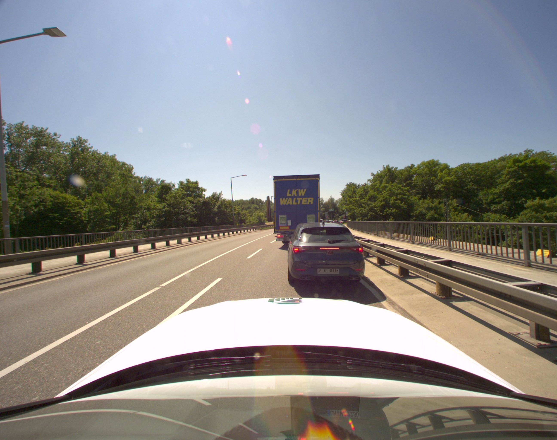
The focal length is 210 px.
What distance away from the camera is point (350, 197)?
53.8 meters

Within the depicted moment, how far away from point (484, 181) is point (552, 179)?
35.9 ft

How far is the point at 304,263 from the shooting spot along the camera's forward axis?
431 centimetres

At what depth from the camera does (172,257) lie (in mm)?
8925

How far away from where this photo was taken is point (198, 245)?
44.3ft

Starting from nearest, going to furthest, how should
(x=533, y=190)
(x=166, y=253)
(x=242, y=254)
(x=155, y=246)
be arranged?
(x=242, y=254) < (x=166, y=253) < (x=155, y=246) < (x=533, y=190)

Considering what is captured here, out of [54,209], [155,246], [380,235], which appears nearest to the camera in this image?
[155,246]

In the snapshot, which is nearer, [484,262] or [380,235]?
[484,262]

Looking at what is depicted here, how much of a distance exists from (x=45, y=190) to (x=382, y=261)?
43.8m

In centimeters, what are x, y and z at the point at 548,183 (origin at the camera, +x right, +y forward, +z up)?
(6029, 4722, 791)

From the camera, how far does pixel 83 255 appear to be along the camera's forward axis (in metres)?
7.65

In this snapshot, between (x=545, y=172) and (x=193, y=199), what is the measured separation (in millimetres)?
71875

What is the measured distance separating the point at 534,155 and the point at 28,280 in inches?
3418

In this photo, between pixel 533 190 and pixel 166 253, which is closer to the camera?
pixel 166 253

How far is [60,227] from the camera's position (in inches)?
1275

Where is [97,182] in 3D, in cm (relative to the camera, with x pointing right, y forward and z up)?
(-4053, 4565, 777)

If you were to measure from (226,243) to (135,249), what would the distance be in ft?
18.2

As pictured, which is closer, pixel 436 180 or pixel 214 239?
pixel 214 239

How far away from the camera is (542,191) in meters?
43.1

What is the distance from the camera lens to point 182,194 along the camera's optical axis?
96.8 feet

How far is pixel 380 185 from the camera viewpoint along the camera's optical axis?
50.5 m

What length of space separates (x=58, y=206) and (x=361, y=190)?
2331 inches

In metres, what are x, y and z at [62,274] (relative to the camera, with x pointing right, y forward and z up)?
(-6.60, 6.25, -1.66)
